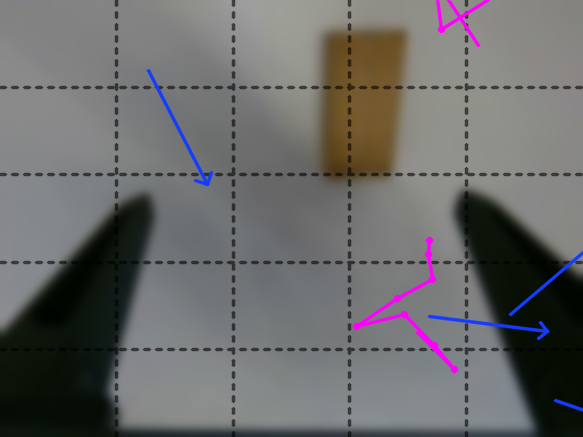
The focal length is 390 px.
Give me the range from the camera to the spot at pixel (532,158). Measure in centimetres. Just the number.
24.3

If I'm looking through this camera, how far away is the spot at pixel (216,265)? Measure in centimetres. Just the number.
23.6

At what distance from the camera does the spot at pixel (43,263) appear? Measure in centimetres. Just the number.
21.8

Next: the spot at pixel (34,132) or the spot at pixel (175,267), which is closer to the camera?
spot at pixel (34,132)

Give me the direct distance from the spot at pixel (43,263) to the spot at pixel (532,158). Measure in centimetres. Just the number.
29.6

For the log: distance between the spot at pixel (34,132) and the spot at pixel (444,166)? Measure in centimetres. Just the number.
22.6

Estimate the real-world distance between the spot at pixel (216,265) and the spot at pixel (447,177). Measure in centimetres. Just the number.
14.8

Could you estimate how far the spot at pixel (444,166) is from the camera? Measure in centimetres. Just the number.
23.6

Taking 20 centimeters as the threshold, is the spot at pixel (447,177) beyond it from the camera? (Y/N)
Y.

